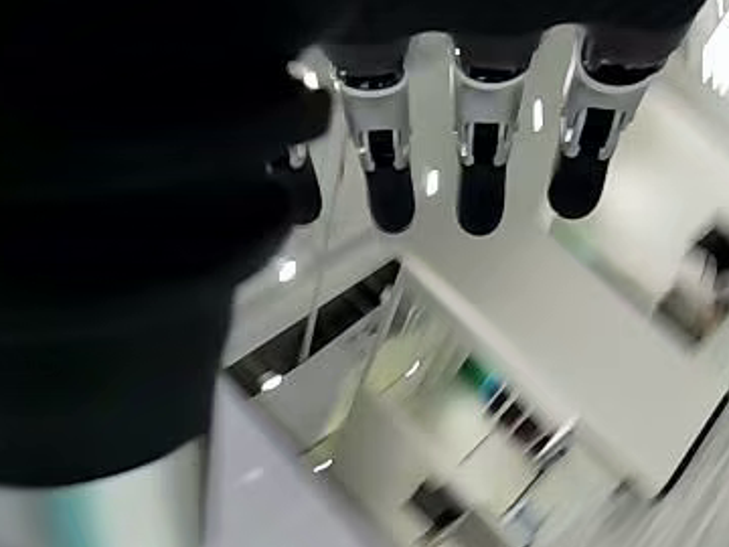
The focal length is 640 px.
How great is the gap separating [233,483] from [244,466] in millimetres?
16

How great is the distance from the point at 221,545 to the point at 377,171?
410 millimetres

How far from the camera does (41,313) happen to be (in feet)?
0.21

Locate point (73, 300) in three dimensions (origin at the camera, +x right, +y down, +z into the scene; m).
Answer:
(-0.028, 0.003, 0.065)

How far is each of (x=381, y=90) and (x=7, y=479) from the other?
0.10 meters

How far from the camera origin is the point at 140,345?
0.07 metres

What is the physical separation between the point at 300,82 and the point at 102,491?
0.180ft

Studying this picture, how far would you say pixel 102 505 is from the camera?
8.3 centimetres

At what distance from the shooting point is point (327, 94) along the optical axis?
0.08 meters

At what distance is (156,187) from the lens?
0.07 meters

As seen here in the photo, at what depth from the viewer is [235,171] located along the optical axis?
0.230ft

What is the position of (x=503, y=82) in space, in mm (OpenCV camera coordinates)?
(32, -43, 152)

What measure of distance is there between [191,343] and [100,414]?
0.042 ft

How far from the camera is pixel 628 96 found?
0.448 ft

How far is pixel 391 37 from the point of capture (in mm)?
89

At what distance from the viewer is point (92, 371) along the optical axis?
2.79 inches

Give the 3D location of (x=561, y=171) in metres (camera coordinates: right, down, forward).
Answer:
(0.054, -0.028, 0.176)
